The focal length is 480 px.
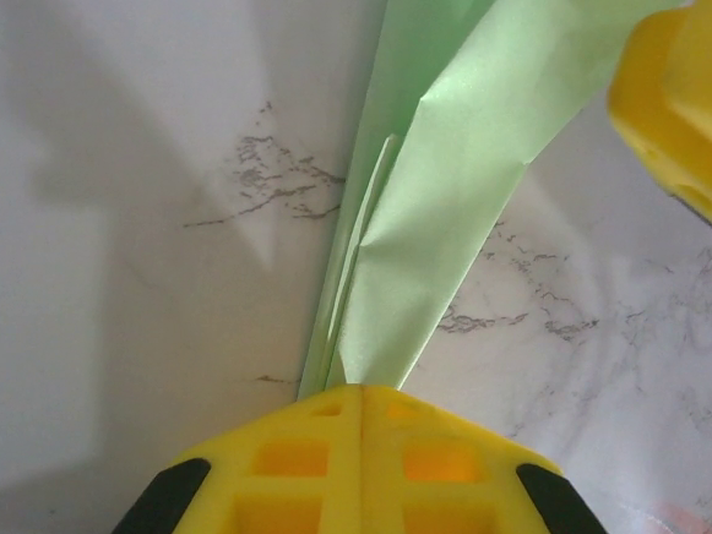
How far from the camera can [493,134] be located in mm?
105

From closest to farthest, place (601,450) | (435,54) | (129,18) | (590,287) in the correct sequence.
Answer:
(129,18) < (435,54) < (590,287) < (601,450)

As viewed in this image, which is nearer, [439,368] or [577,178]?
[439,368]

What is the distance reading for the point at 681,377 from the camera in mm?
201

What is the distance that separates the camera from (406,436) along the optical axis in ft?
0.230

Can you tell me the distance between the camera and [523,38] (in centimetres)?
10.5

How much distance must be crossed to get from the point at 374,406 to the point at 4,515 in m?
0.053

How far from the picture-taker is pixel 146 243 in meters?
0.067

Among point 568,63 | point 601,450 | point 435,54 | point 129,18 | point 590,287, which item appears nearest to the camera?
point 129,18

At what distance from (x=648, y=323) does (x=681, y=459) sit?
9.1cm

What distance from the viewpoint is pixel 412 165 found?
0.093 metres

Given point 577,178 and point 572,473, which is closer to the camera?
point 577,178

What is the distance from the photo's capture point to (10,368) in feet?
0.197

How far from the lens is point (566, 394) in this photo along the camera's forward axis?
0.144m

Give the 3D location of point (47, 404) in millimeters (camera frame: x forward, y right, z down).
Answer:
(63, -41, 18)

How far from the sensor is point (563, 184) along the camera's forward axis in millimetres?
126

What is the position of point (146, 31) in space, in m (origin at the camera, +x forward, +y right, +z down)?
(0.063, -0.028, -0.031)

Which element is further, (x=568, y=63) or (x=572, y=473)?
(x=572, y=473)

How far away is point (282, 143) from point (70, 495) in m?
0.060

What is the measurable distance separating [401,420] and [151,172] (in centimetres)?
5.2

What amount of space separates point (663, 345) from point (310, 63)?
0.580 ft

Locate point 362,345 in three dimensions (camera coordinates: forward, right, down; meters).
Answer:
(0.093, 0.001, 0.015)

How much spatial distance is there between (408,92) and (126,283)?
2.33 inches
